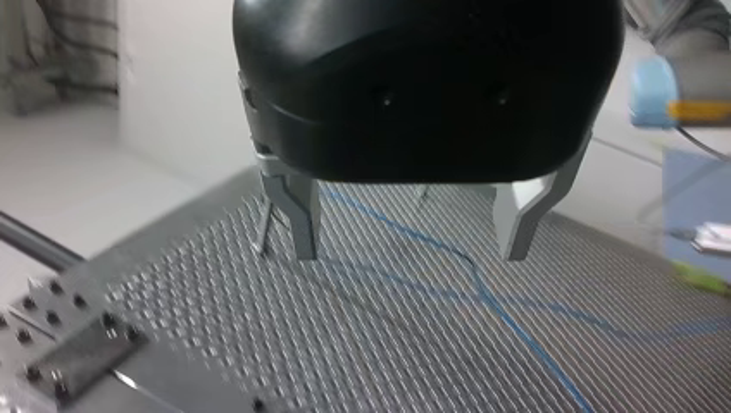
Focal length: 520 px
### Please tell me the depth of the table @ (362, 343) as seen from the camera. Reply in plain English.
Relative to the camera, the table @ (362, 343) sits at a depth of 58.0cm.

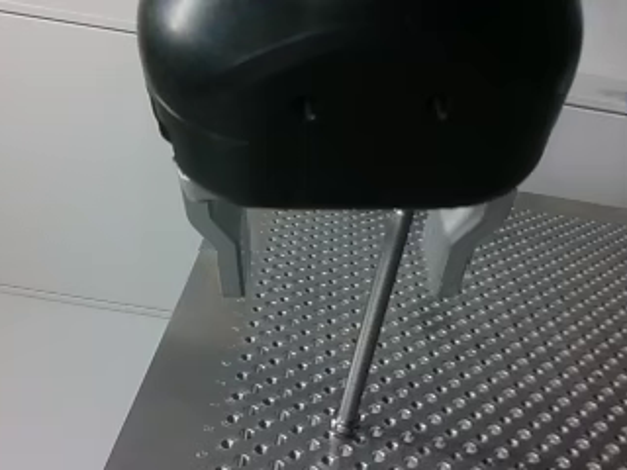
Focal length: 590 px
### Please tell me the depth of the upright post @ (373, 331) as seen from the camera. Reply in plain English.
Relative to the camera, the upright post @ (373, 331) sits at a depth of 33.4cm.

